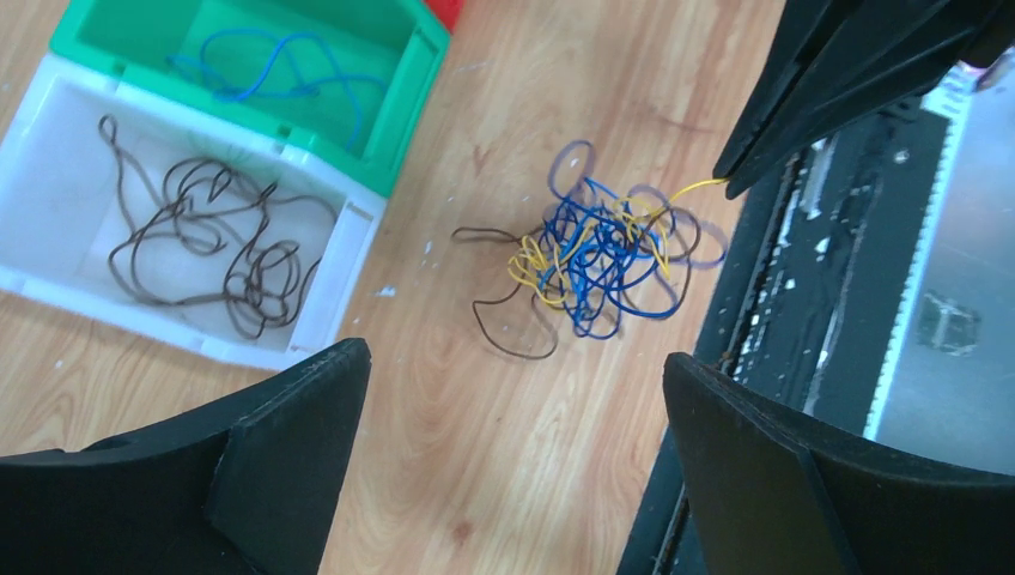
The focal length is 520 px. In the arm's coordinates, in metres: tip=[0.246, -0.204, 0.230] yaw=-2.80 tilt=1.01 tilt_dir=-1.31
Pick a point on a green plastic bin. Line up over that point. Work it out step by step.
Green plastic bin: pixel (121, 36)
Where the gripper would land: (477, 357)
Error right in the picture ≈ -0.214 m
Error up in the picture ≈ 0.178 m
Picture right, in the arm's axes = (cos(yaw), sin(yaw)) = (cos(-2.80), sin(-2.80)) = (-0.942, -0.335)
Picture up, in the arm's axes = (-sin(yaw), cos(yaw)) = (0.335, -0.942)
Move = error right · picture right + error up · picture up = -0.214 · (-0.942, -0.335) + 0.178 · (0.335, -0.942) = (0.261, -0.096) m
Goal = tip + move = (0.246, -0.204) + (0.261, -0.096) = (0.507, -0.300) m
Distance to move = √(0.261² + (-0.096)²) = 0.278 m
Lined up before moving (within 0.02 m)? 0.278 ≥ 0.02, so no
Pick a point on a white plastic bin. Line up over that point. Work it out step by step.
White plastic bin: pixel (65, 228)
Where the gripper would land: (477, 357)
Error right in the picture ≈ -0.248 m
Error up in the picture ≈ 0.070 m
Picture right, in the arm's axes = (cos(yaw), sin(yaw)) = (cos(-2.80), sin(-2.80)) = (-0.942, -0.335)
Picture up, in the arm's axes = (-sin(yaw), cos(yaw)) = (0.335, -0.942)
Move = error right · picture right + error up · picture up = -0.248 · (-0.942, -0.335) + 0.070 · (0.335, -0.942) = (0.257, 0.017) m
Goal = tip + move = (0.246, -0.204) + (0.257, 0.017) = (0.503, -0.187) m
Distance to move = √(0.257² + 0.017²) = 0.258 m
Lined up before moving (within 0.02 m)? 0.258 ≥ 0.02, so no
